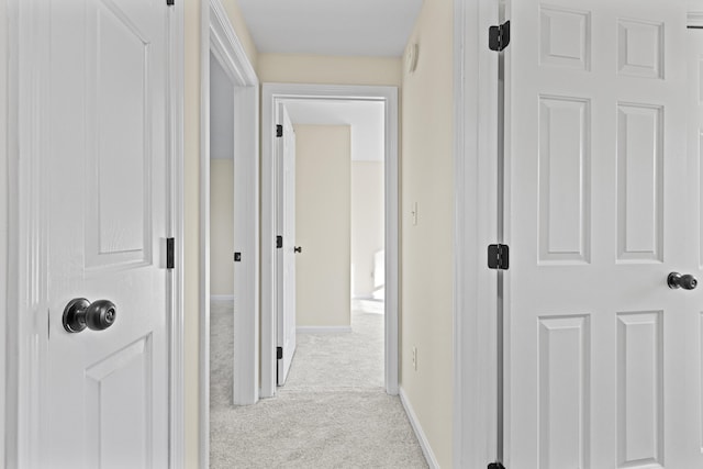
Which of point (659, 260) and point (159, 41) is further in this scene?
point (659, 260)

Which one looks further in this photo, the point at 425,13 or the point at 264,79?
the point at 264,79

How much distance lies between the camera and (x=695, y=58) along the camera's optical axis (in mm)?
1630

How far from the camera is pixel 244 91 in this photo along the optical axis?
266 centimetres

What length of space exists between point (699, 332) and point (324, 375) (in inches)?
92.4

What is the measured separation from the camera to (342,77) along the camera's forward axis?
283 centimetres

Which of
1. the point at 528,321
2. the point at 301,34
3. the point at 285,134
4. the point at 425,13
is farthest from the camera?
the point at 285,134

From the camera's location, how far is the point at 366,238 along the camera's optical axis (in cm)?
696

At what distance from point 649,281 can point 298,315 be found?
11.6ft

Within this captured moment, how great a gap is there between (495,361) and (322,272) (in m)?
3.22

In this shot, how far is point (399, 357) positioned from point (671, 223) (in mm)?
1780

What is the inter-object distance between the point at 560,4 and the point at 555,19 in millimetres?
54

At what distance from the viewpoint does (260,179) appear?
278cm

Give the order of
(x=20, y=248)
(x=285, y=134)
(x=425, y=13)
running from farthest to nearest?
(x=285, y=134), (x=425, y=13), (x=20, y=248)

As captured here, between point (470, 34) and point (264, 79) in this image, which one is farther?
point (264, 79)

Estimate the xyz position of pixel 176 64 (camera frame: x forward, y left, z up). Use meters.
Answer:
(1.34, 0.56, 0.55)

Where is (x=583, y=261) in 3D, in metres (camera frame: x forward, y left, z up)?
(1.49, -0.83, -0.10)

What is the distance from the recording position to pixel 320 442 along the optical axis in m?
2.17

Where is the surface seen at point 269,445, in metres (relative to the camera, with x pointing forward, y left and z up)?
(2.16, 0.42, -1.09)

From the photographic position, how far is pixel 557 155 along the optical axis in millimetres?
1472

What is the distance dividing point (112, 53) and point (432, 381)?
70.4 inches

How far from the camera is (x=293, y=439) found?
221 cm

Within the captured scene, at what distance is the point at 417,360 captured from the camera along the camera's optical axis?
2.34 meters
